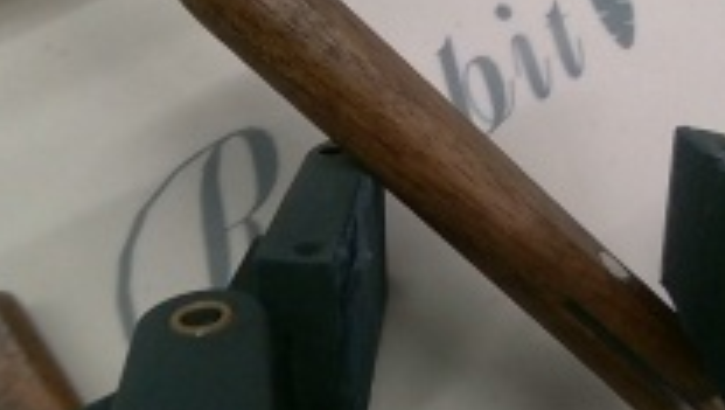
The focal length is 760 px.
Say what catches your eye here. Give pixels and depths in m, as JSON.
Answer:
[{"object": "wooden handle", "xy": [411, 113], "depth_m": 0.082}]

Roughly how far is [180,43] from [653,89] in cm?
7.9

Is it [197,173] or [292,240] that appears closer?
[292,240]

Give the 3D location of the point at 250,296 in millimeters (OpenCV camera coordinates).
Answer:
(-10, 8, 73)

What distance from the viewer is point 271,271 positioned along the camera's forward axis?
70mm

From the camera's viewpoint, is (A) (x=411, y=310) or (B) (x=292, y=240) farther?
(A) (x=411, y=310)

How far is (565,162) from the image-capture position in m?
0.12

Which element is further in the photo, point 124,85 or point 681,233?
point 124,85

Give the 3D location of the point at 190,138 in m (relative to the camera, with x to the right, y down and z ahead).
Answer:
(-0.024, -0.010, 0.113)

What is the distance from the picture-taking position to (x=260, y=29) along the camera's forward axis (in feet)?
0.27

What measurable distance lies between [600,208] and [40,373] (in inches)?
3.25

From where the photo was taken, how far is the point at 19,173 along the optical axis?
0.11 meters

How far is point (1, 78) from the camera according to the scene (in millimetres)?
111

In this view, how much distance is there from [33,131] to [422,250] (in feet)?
0.19

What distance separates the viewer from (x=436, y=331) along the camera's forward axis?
0.366 feet

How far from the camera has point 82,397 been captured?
10.1 cm

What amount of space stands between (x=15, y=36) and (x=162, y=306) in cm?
6.0

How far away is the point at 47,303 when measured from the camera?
104 mm
